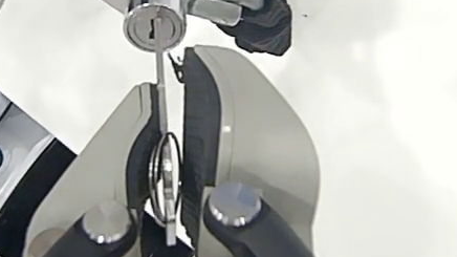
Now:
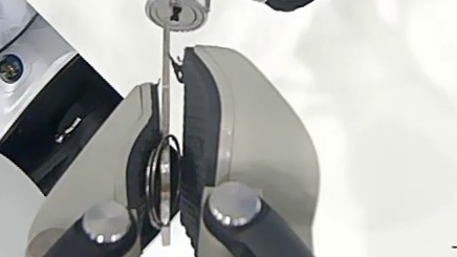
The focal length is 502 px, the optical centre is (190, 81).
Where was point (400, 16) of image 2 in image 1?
[358, 64]
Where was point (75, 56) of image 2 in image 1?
[53, 139]
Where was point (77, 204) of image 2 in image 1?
on the gripper
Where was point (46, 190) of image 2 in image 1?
out of view
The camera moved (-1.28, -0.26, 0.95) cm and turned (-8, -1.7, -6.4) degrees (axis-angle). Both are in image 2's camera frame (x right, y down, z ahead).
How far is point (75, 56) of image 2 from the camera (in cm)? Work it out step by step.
Match in image 1: (53, 139)
Lens distortion: small
Corrected for the turn = (53, 139) rotated by (8, 1.7, 6.4) degrees = (68, 54)
Disparity in x = 68 - 75 = -7 px, too small to triangulate
Estimated depth: about 79.2 cm
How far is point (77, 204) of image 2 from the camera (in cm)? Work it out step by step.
Match in image 1: it moves with the camera, so can't triangulate
Estimated depth: about 9.2 cm
